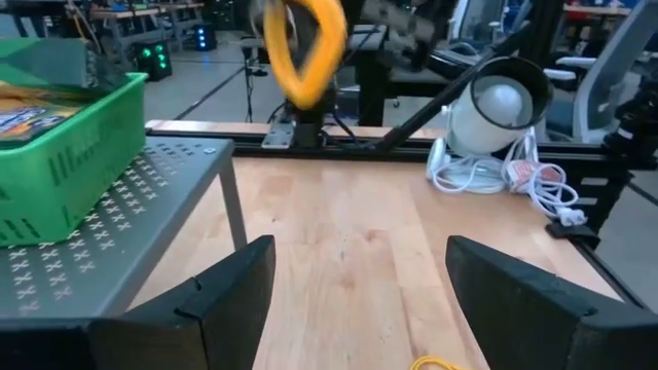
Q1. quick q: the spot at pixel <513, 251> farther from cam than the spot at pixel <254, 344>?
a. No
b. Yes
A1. b

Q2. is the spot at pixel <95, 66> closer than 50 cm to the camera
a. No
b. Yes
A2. b

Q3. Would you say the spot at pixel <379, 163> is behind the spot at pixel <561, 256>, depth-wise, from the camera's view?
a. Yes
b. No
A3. a

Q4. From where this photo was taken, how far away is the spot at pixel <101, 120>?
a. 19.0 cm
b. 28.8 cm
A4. a

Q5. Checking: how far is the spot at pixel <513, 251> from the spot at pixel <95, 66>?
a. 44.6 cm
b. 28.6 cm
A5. a

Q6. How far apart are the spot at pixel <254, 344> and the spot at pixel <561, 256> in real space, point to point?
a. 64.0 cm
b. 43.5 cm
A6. b

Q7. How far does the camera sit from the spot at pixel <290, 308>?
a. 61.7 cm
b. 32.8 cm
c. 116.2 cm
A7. b

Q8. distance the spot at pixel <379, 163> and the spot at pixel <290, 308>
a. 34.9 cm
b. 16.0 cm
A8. a

